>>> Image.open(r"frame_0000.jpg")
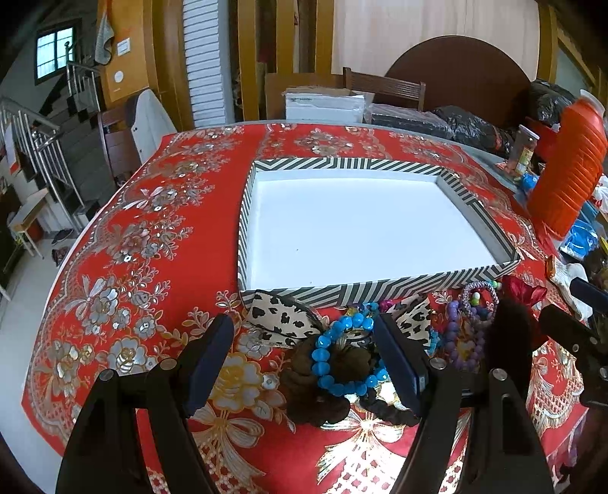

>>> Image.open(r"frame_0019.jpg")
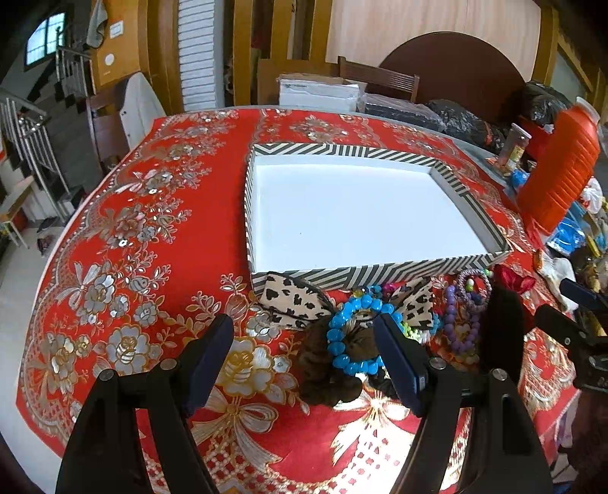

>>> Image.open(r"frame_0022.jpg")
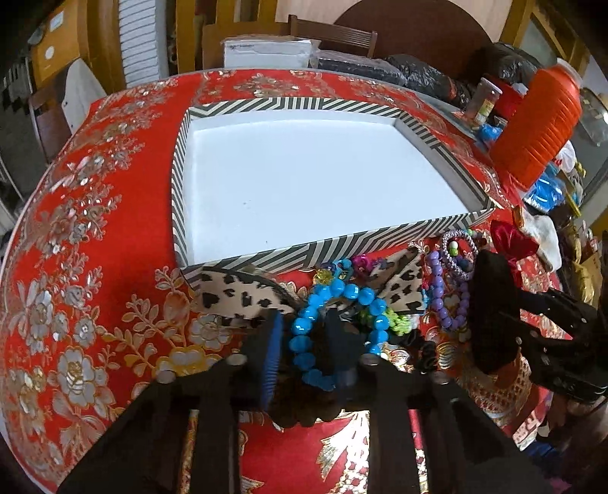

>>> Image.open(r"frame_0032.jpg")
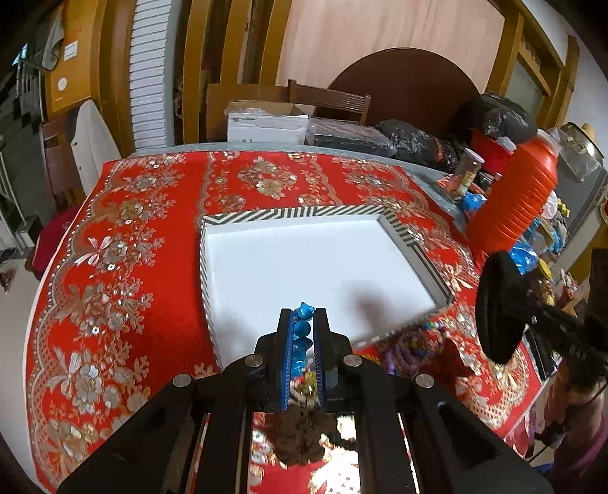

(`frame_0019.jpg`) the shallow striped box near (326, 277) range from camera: 18.5 centimeters
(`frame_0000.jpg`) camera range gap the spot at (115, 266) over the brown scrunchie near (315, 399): 9.8 centimeters
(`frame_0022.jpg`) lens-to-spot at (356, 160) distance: 25.3 centimeters
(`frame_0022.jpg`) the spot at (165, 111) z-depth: 28.5 centimeters
